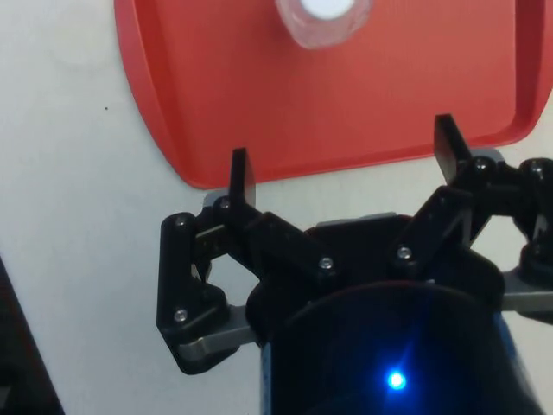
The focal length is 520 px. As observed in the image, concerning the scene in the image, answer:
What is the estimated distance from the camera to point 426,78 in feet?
1.655

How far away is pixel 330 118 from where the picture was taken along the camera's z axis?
522mm

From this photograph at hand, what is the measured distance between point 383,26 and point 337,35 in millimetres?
191

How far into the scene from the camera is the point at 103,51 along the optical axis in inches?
20.03

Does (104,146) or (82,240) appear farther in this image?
(82,240)

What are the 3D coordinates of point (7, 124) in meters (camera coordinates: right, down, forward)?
(-0.276, -0.094, 0.541)

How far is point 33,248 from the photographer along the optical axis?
0.592 meters

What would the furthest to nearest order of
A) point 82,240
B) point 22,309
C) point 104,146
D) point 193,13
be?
point 22,309 > point 82,240 > point 104,146 > point 193,13

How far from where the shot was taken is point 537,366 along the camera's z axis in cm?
61.9

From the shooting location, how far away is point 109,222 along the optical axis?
576 millimetres

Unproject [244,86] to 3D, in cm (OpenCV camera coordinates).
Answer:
(-3.3, -12.7, 51.3)

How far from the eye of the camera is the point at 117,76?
0.517 meters

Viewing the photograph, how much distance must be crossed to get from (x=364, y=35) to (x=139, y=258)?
1.095 feet

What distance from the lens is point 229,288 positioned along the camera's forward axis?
59.8 centimetres

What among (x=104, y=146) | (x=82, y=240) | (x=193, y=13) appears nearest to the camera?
(x=193, y=13)

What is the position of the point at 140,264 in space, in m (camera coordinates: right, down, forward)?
(-0.155, 0.053, 0.592)

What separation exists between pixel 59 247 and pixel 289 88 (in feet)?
1.018

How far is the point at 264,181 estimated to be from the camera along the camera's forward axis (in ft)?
1.758

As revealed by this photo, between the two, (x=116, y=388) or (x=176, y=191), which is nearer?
(x=176, y=191)

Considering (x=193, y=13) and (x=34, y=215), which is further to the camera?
(x=34, y=215)

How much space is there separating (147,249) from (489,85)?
15.39 inches

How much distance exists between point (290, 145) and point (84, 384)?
39.9cm

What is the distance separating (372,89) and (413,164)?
87 mm
